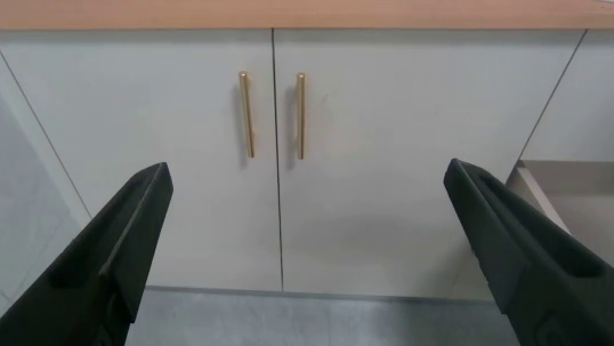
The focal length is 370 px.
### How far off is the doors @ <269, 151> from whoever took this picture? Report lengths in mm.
644 millimeters.

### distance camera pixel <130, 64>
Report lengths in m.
0.54 meters.

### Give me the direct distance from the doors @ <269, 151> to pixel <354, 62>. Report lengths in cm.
21 centimeters.

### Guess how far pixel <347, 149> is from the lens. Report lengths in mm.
639 millimeters.

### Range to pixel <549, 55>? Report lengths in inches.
21 inches.

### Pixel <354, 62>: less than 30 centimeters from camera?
Nope.

